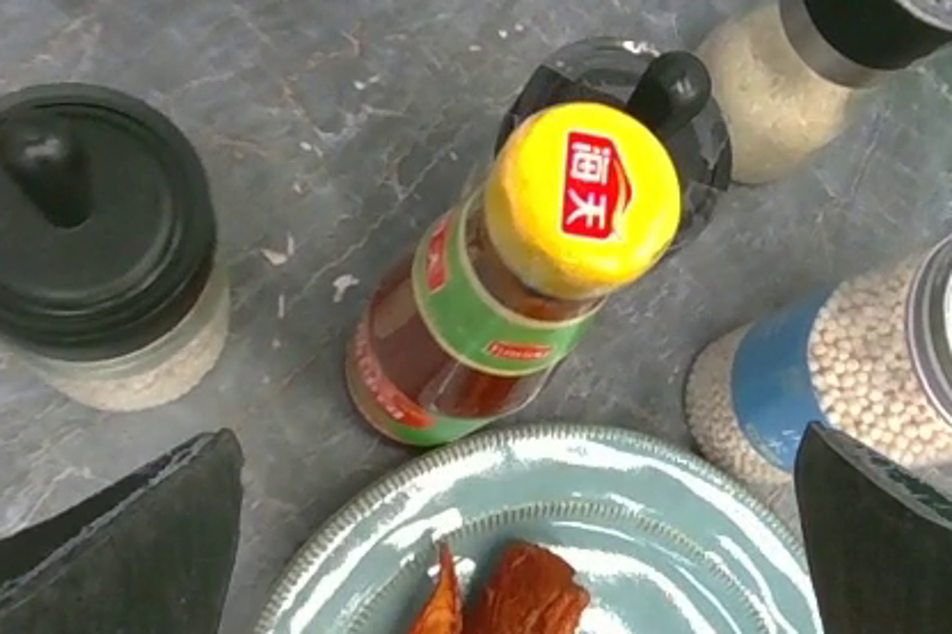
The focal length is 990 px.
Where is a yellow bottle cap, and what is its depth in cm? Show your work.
Position in the image: (580, 191)
Edge pixels: (513, 268), (650, 130)
Apparent span = √((650 - 513)² + (268 - 130)²) = 194 px
Real span ≈ 3.4 cm
Depth = focal length · real span / apparent span = 990 · 3.4 / 194 = 17.4 cm
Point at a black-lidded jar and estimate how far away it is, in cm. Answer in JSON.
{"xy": [69, 202], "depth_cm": 20.5}
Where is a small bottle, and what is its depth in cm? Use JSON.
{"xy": [479, 312], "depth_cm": 19.8}
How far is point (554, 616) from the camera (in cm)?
30.7
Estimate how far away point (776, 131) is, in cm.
35.5
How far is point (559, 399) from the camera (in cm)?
35.8
